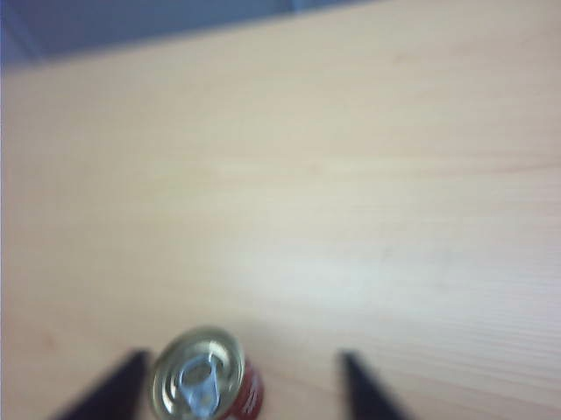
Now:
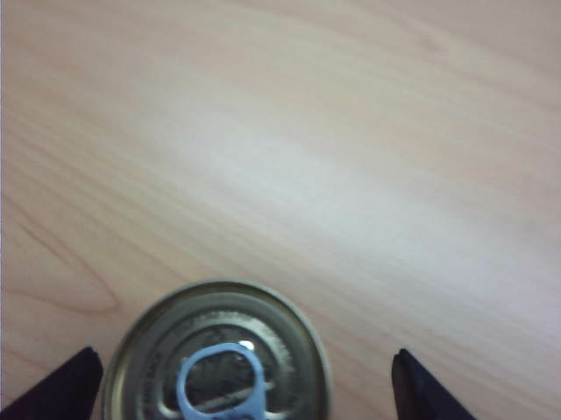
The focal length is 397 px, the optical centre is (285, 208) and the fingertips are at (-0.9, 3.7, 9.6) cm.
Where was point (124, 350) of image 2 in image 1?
[158, 363]
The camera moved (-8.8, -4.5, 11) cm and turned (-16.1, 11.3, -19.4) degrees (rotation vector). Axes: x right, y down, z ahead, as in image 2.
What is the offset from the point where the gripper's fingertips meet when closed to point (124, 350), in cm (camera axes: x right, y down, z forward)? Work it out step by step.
Match in image 1: (158, 363)
Lens distortion: small
Corrected for the turn = (158, 363) rotated by (16.1, -11.3, 19.4) degrees = (46, 189)
Parallax in y = 189 - 350 = -161 px
Pixels from centre = 189 - 208 = -19 px
Depth = (focal length * move down - pixels from centre * move ahead) / parallax = (397 * (-4.5) - (-19) * 11) / (-161) = (-1786.5 - (-209)) / (-161) = -1577.5 / (-161) = 9.8 cm
Right of the camera = (x - centre x) * depth / focal length = (124 - 285) * 9.8 / 397 = -4.0 cm
Down from the camera = (y - centre y) * depth / focal length = (350 - 208) * 9.8 / 397 = 3.5 cm
From the fingertips = (right, down, depth) - fingertips = (-4.0, 3.5, 9.8) - (-0.9, 3.7, 9.6) = (-3.1, -0.2, 0.2) cm
Is that point where the fingertips would close? maybe
